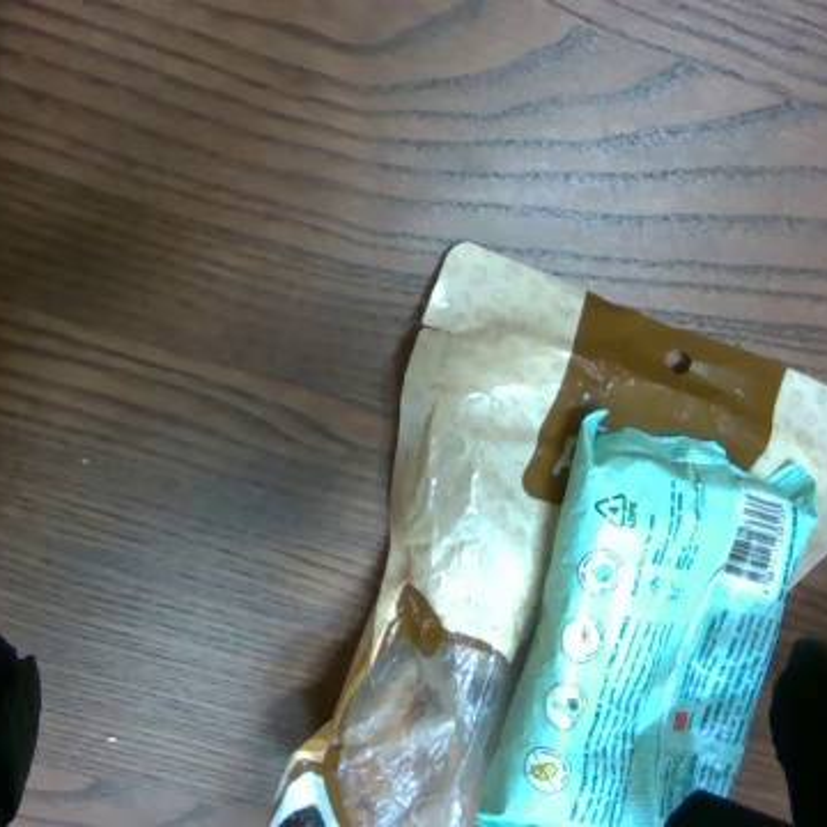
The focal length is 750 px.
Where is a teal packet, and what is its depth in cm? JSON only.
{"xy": [681, 536], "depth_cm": 20.1}
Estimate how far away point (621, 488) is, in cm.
20.4
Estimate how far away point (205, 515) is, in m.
0.242
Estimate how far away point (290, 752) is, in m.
0.267
